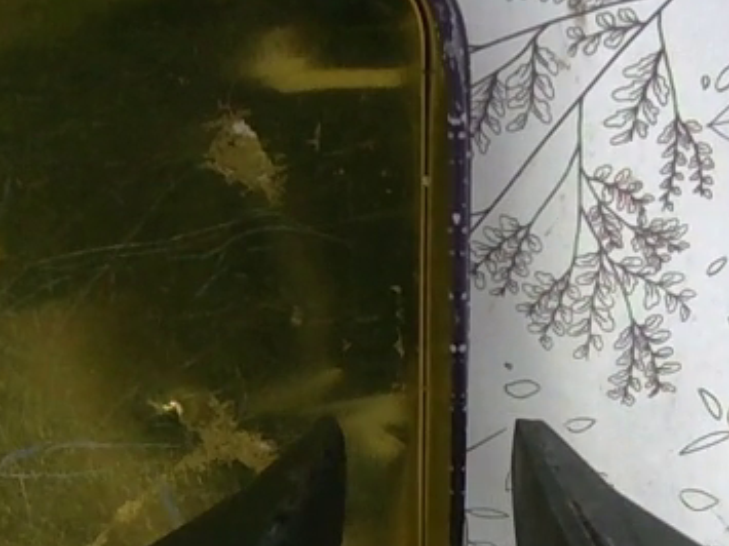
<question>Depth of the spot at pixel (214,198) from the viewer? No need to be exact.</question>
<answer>6in</answer>
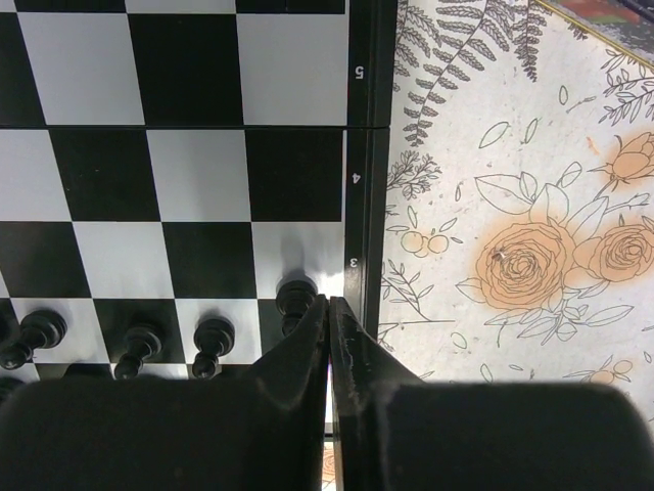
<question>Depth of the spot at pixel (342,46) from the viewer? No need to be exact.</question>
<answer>5in</answer>
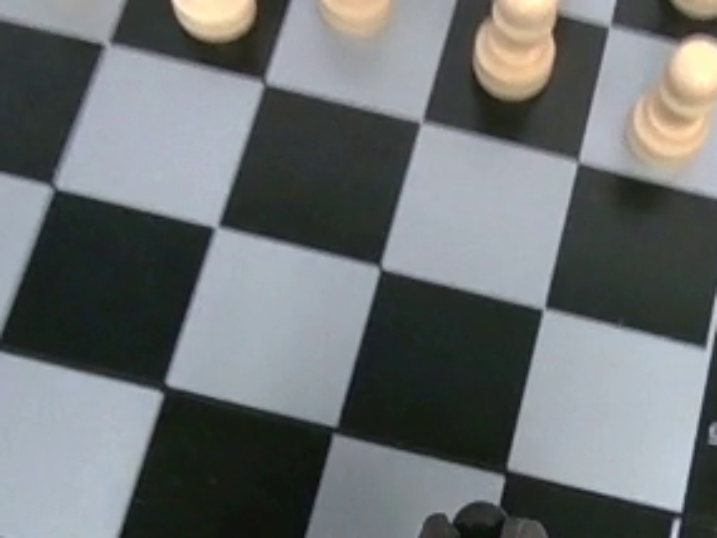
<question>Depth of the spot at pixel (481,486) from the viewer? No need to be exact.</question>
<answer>8in</answer>
